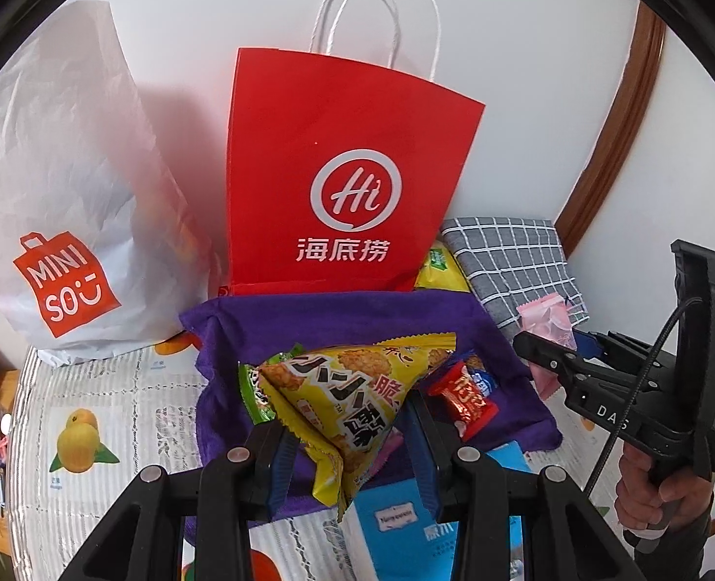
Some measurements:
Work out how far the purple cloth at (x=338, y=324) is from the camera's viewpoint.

33 centimeters

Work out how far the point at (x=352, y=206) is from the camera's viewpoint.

27 centimeters

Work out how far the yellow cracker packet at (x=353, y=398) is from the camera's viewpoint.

9 centimeters

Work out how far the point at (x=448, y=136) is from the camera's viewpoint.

25 centimeters

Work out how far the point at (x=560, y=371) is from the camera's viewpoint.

15 centimeters

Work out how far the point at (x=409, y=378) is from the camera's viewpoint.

10 centimeters

